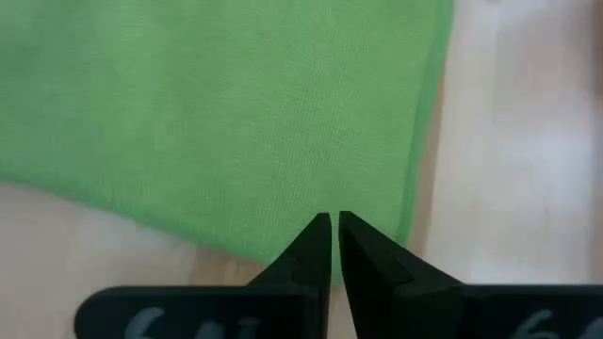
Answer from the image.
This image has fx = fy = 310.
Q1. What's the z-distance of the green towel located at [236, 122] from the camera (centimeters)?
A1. It's about 14.0 centimetres away.

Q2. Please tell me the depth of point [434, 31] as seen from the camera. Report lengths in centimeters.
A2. That's 17.7 centimetres.

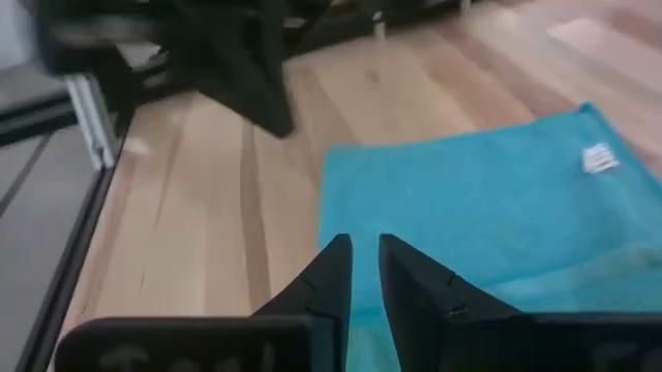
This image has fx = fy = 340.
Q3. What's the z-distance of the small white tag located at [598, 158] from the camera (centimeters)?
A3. It's about 22.1 centimetres away.

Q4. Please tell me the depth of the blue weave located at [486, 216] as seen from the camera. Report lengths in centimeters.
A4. That's 21.0 centimetres.

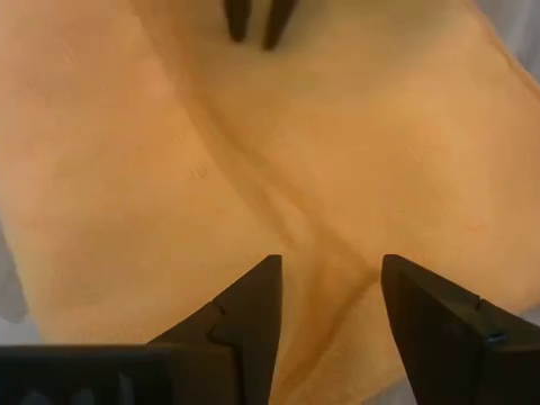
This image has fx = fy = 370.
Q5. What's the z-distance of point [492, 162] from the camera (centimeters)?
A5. It's about 14.3 centimetres away.

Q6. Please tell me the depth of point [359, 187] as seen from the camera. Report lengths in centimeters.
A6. That's 14.1 centimetres.

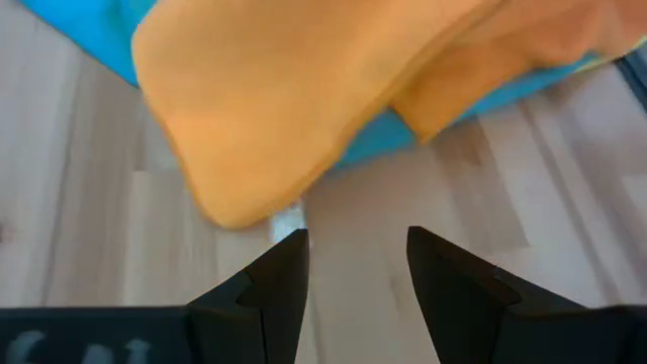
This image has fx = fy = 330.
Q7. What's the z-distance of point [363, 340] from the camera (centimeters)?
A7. It's about 16.0 centimetres away.

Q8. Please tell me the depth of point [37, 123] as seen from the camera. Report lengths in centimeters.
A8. That's 18.7 centimetres.

